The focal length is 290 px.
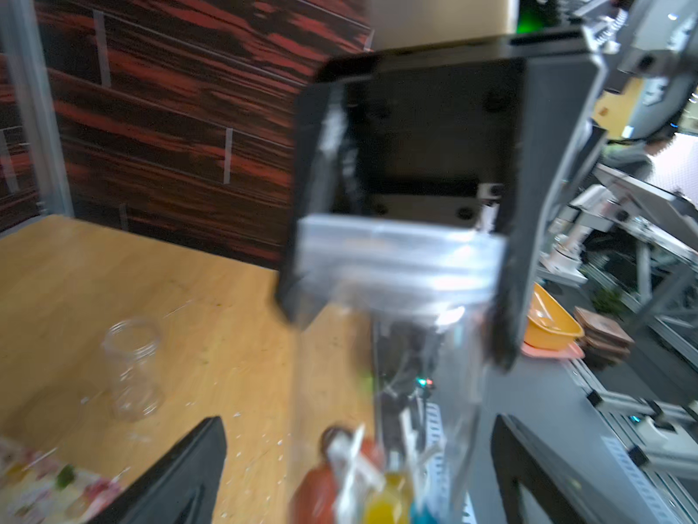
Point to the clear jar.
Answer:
(395, 263)

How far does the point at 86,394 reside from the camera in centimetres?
37.6

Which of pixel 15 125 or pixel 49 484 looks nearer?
pixel 49 484

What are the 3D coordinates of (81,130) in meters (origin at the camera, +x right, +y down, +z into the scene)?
(-0.531, -0.244, 0.592)

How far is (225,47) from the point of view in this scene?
53.3 centimetres

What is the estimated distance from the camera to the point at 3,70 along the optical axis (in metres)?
0.516

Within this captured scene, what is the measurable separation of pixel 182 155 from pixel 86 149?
191mm

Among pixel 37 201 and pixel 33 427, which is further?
pixel 37 201

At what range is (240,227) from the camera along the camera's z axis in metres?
0.698

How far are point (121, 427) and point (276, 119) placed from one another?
526 millimetres

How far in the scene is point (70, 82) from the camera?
0.553m

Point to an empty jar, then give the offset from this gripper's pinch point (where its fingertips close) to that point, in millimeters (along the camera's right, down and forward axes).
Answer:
[134, 367], offset (-242, 60, 236)

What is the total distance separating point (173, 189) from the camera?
2.136 ft

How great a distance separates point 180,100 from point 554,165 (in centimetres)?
67.3

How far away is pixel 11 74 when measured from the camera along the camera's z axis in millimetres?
524

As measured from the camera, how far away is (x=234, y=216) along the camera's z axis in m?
0.685

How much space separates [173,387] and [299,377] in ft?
1.378

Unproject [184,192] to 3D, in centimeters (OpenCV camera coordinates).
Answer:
(-36.4, -14.4, 65.6)

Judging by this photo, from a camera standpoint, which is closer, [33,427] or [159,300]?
[33,427]
